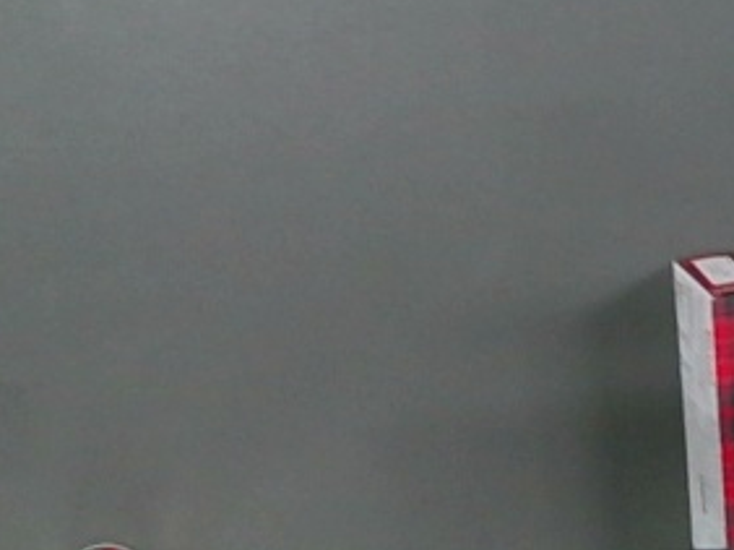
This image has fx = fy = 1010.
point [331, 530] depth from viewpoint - 592 mm
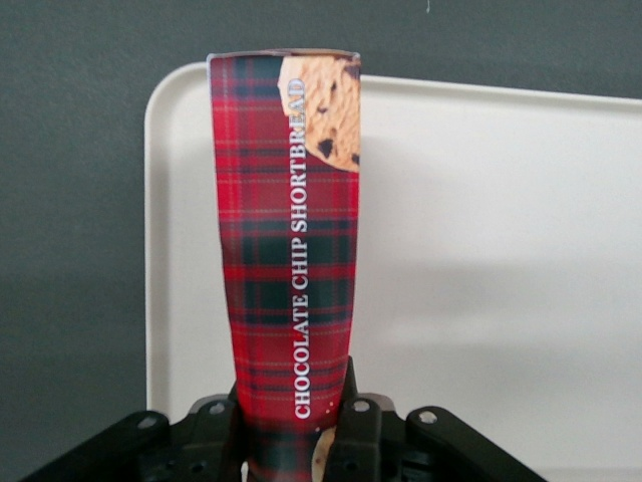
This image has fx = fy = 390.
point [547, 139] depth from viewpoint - 245 mm
